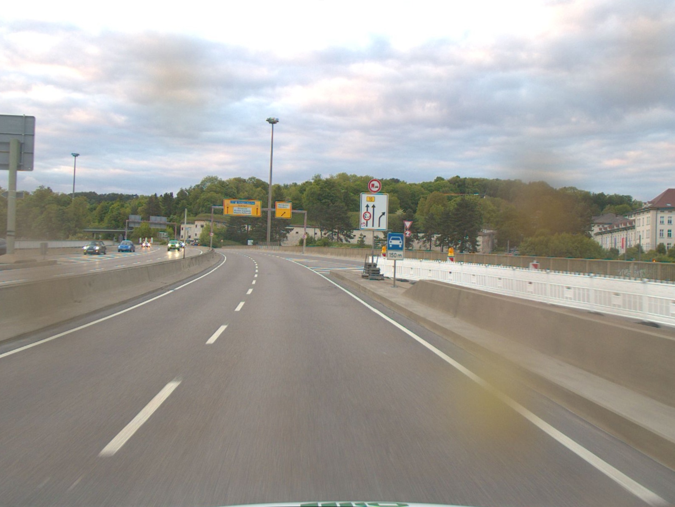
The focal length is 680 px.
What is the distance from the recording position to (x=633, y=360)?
23.5 feet

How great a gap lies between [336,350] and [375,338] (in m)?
1.62

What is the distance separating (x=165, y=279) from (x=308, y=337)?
17.8 meters

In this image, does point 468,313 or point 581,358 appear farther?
point 468,313

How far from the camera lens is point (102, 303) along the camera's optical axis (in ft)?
57.0

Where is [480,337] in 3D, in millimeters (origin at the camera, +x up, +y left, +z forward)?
(-1257, -2249, 10800)

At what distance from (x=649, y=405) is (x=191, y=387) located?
4690 millimetres

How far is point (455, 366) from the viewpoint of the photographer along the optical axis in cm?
927

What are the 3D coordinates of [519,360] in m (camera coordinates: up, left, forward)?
(-1.29, -2.30, 8.65)

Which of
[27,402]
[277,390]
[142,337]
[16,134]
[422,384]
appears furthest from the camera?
[16,134]

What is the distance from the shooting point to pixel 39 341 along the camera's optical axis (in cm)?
1135

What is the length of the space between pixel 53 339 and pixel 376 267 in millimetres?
19780

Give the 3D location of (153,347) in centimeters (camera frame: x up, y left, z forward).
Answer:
(-143, 295, 1087)

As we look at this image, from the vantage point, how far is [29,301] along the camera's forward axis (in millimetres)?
14005

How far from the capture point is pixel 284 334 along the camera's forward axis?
12377mm

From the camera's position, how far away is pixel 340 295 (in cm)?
2381

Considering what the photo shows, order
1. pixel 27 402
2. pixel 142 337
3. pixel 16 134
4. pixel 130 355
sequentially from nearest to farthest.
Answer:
pixel 27 402
pixel 130 355
pixel 142 337
pixel 16 134

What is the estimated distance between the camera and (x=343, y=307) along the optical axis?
18792 millimetres

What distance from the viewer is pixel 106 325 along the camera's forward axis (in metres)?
13.9

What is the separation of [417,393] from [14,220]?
119ft

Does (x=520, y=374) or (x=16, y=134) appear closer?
(x=520, y=374)

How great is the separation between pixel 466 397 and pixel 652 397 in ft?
5.87

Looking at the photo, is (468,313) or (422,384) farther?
(468,313)
